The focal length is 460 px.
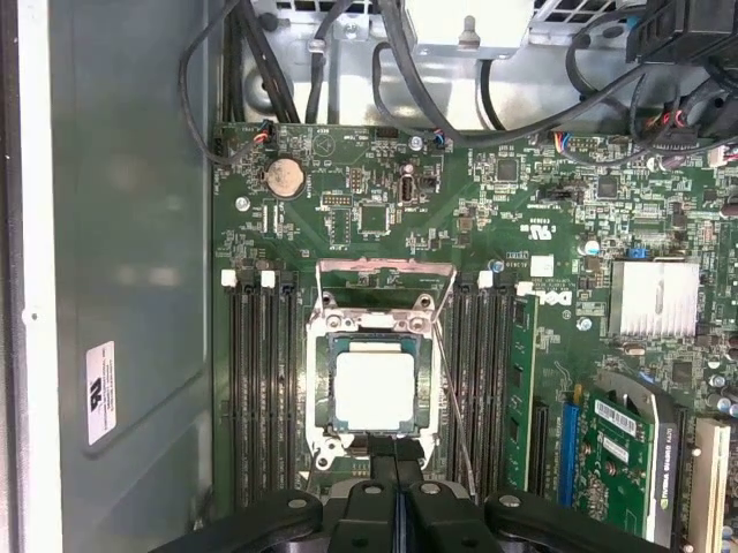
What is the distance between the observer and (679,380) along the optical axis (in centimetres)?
26.9

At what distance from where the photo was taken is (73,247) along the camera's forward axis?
0.382 feet

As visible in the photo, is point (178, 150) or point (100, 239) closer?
point (100, 239)

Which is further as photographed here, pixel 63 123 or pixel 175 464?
pixel 175 464

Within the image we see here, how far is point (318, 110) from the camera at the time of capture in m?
0.266

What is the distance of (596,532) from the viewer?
9.5 cm

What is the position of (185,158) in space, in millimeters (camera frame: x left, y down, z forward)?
(87, -59, 216)

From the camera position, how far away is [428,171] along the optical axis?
25.6 centimetres

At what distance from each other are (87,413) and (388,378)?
0.152m

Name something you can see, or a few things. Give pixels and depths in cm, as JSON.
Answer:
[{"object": "cpu", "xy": [371, 391], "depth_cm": 25.5}]

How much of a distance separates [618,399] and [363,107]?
208mm

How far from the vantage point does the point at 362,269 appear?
0.251 metres

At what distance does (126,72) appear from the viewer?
0.153 meters

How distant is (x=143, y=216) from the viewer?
17.1 centimetres

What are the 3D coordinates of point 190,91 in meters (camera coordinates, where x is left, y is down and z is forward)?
(0.086, -0.093, 0.220)

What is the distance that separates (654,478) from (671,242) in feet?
0.451

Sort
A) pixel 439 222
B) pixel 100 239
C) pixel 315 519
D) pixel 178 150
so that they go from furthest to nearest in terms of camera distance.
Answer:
pixel 439 222 → pixel 178 150 → pixel 100 239 → pixel 315 519

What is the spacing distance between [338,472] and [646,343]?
19.7cm
